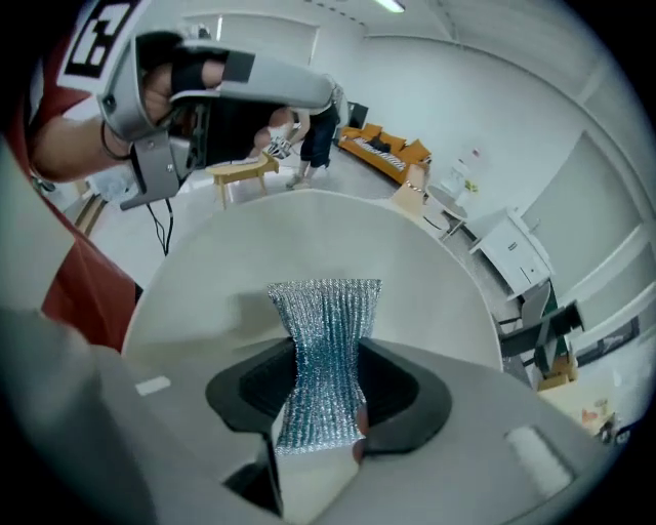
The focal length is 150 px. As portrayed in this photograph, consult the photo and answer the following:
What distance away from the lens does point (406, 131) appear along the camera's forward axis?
2030 mm

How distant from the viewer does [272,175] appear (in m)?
1.864

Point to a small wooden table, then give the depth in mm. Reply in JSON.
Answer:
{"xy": [245, 168], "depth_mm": 948}

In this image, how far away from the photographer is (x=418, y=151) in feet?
6.540

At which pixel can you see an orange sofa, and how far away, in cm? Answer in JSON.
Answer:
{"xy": [388, 149], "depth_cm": 218.6}

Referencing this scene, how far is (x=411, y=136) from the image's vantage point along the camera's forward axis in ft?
6.631

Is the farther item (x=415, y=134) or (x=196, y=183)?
(x=415, y=134)

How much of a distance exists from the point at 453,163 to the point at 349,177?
5.017ft

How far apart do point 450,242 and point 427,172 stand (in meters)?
1.330

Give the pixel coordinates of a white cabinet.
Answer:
(508,251)

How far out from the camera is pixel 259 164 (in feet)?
3.301

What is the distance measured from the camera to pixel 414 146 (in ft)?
6.621

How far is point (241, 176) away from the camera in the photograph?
3.198ft

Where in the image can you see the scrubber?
[323, 338]

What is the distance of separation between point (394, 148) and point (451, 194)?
1.251 meters

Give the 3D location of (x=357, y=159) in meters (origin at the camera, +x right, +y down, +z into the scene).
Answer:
(0.562, -2.020, 2.653)

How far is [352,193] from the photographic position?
1882 millimetres

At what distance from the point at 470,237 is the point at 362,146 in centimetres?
238.6

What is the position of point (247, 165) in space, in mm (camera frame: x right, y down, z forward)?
(-606, -733, 971)
